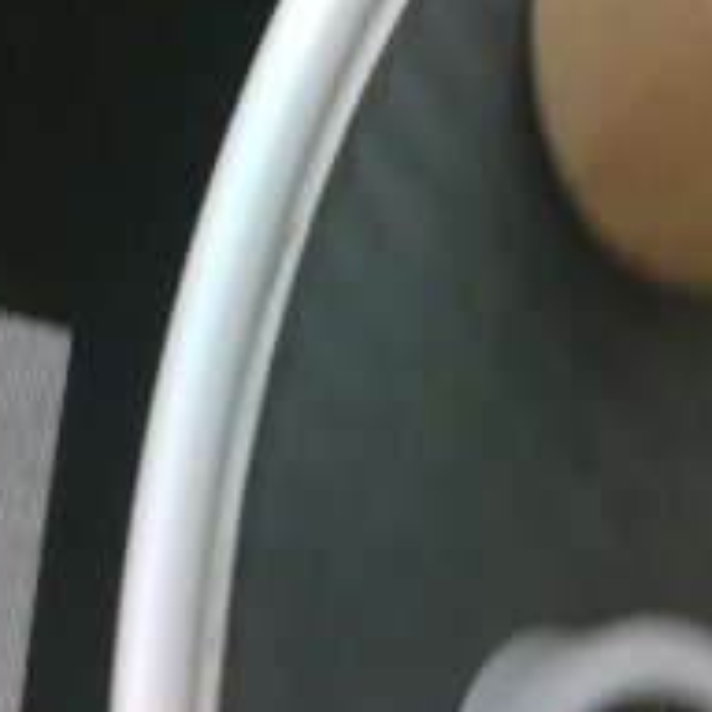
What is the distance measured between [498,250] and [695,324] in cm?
3.6

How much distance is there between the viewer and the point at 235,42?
336mm

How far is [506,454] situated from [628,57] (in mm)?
60

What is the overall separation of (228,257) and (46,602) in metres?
0.212

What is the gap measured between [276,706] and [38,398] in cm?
20.2

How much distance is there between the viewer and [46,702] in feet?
1.066

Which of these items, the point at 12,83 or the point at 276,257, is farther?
the point at 12,83

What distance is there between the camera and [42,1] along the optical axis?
1.102 feet

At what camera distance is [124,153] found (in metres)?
0.334

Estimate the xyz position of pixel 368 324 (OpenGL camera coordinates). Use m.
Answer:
(0.002, 0.004, -0.157)

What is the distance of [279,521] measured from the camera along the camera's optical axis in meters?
0.156

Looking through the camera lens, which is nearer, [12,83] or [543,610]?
[543,610]

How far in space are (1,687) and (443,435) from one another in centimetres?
22.8

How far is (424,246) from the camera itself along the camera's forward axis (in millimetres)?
157

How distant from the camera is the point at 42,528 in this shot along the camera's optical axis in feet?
1.076

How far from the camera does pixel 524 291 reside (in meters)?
0.158

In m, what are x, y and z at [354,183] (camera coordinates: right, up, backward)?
(0.000, 0.020, -0.157)

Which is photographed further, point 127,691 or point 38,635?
point 38,635

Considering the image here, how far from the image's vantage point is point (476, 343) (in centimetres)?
15.8

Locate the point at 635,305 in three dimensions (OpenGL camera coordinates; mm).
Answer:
(49, 6, -160)
